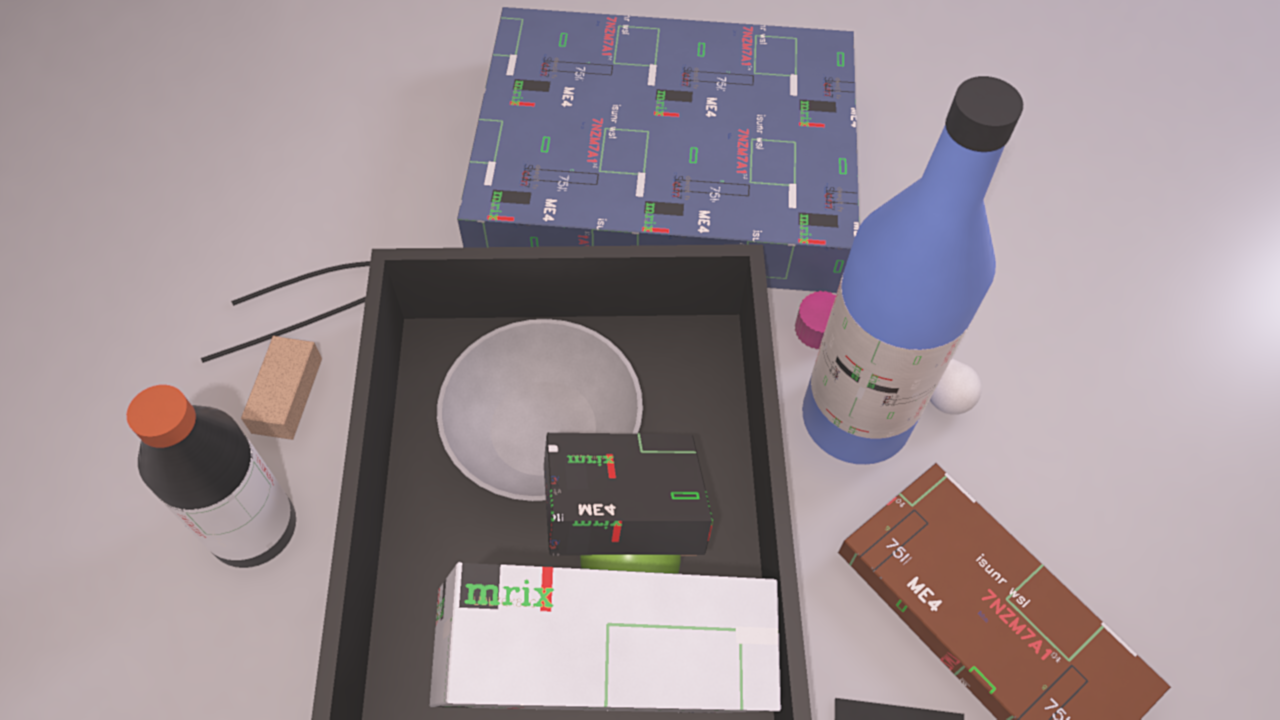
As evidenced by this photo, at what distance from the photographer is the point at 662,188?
29.48 inches

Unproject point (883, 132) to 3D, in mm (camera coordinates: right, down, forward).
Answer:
(198, -185, 855)

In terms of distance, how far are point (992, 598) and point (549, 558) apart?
0.273 metres

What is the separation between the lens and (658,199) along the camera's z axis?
744 millimetres

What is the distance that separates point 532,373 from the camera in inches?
28.50

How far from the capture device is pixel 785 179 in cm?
75.5

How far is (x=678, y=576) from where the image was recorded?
518mm

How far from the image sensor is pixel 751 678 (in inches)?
20.11

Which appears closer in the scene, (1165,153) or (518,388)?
(518,388)

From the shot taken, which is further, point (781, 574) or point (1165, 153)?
point (1165, 153)

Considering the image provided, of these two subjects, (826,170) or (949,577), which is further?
(826,170)

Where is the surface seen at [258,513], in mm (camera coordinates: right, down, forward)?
(-225, 90, 619)

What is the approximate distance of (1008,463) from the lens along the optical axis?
0.706 metres

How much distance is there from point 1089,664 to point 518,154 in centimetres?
50.3

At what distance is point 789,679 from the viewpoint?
1.837 feet

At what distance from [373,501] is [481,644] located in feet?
0.642

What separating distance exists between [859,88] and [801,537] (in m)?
0.405
